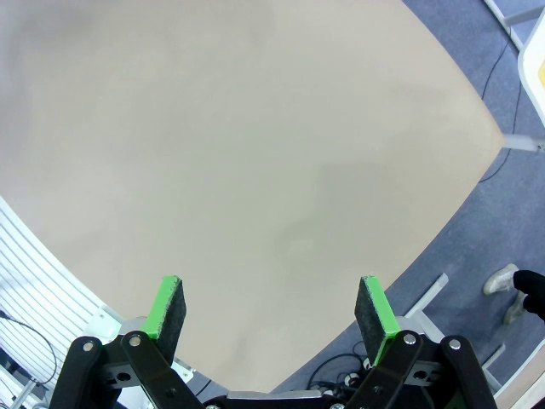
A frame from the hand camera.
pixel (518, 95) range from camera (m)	1.236
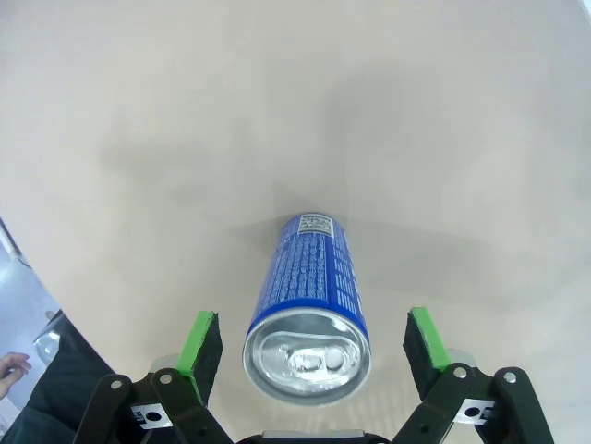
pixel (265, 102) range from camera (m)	0.221
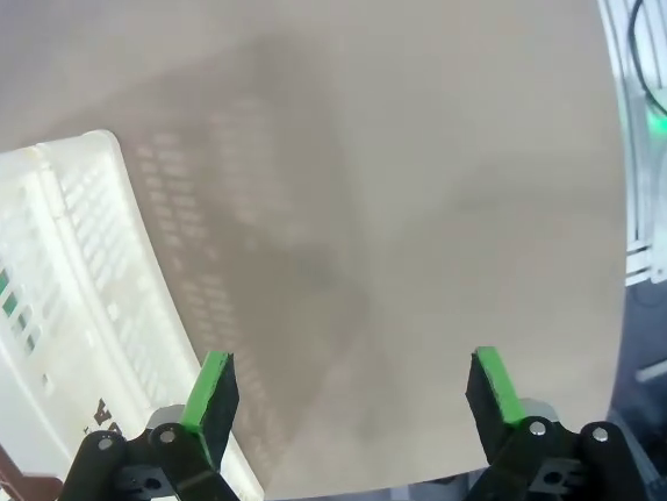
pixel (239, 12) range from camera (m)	0.242
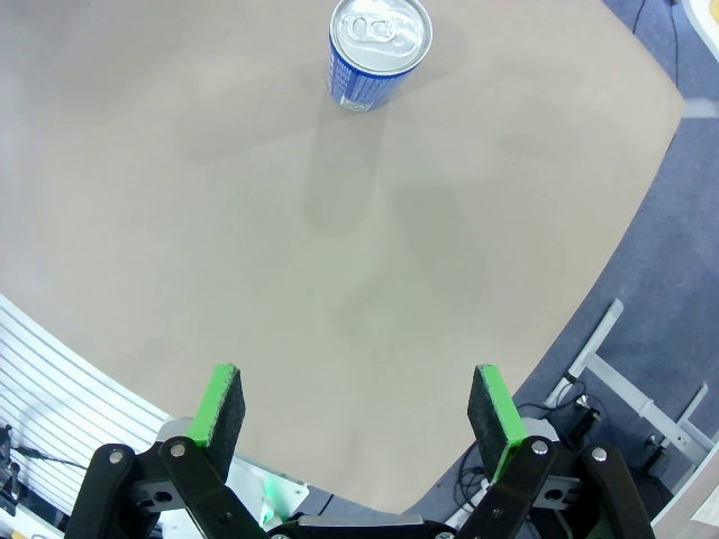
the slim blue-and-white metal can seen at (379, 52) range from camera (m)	0.187
